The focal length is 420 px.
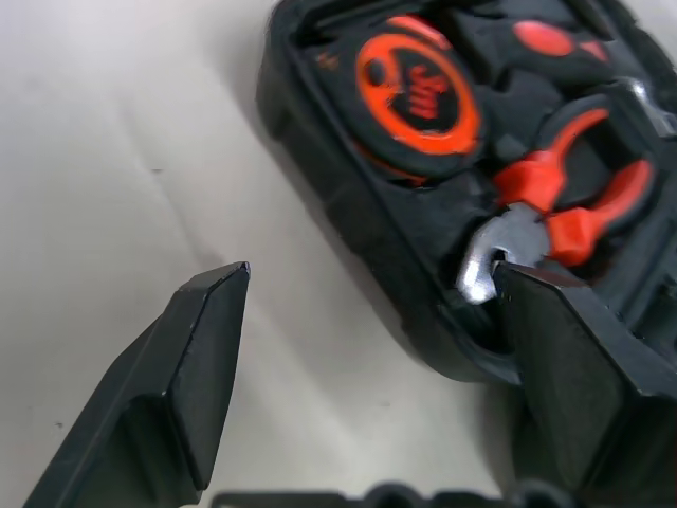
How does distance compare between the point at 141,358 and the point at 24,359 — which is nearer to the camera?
the point at 141,358

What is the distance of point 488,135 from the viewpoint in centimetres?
13.9

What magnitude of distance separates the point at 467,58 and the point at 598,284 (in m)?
0.092

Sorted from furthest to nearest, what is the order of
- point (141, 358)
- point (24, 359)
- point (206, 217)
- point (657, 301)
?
point (657, 301) → point (206, 217) → point (24, 359) → point (141, 358)

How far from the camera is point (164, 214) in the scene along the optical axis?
111 mm

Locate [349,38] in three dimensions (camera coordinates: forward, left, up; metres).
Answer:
(0.125, -0.004, 0.066)

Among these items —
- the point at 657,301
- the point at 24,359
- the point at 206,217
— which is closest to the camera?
the point at 24,359

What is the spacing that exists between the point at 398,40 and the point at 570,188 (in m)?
0.080

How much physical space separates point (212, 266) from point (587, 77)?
6.37 inches

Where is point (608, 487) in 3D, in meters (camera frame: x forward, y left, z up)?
(0.065, -0.043, -0.037)

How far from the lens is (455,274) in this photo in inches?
4.53

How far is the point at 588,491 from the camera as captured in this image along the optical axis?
6.7 cm

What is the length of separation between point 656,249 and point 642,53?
9.8 centimetres

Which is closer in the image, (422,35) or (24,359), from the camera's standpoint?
(24,359)

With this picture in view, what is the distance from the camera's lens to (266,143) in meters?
0.130

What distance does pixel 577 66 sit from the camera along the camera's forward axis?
16.4 centimetres

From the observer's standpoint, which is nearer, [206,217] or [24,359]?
[24,359]

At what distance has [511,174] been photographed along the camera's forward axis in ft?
0.453

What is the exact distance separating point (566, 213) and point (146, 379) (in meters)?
0.134

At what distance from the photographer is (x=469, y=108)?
0.136 meters

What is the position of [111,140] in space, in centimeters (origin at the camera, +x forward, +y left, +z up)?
(11.1, 6.1, 3.1)

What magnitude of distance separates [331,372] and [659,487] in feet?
0.243

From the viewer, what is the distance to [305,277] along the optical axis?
0.121 meters
